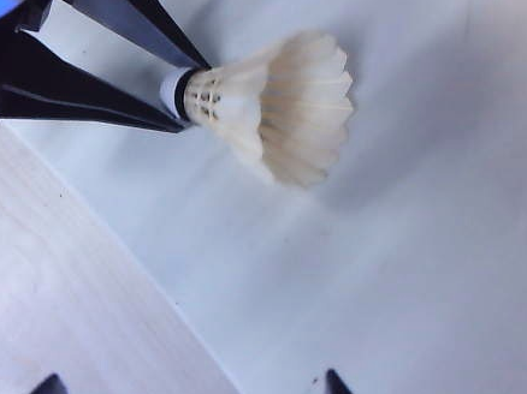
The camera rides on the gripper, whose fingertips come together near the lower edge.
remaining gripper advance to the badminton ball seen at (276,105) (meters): 0.146
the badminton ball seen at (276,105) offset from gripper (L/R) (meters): 0.017 right
